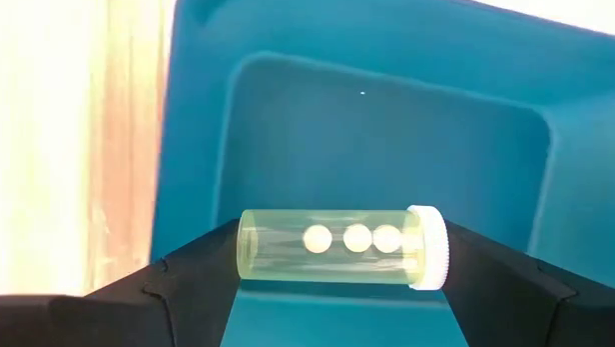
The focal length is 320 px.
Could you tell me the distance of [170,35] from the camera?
13.4cm

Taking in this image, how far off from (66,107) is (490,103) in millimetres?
192

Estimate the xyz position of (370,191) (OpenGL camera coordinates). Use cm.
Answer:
(3.0, -0.9, -15.6)

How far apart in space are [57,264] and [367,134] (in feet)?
0.48

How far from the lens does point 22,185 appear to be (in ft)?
0.43

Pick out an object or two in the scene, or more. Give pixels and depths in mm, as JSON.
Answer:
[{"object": "yellow-green pill bottle", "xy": [329, 247], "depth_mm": 96}, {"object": "white cap", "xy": [437, 247], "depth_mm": 94}]

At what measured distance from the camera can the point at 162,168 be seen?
0.14 meters

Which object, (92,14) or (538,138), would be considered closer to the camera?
(92,14)

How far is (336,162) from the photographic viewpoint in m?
0.15

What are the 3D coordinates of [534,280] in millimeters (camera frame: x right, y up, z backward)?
(45, -21, -63)

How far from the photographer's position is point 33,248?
135 millimetres

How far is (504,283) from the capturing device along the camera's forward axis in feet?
0.23

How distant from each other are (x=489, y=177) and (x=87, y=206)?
189 mm

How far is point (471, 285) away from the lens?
8.2 centimetres

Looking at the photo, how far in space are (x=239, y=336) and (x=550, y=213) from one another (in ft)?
0.57

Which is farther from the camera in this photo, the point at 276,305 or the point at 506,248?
the point at 276,305

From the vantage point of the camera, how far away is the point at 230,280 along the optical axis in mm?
90
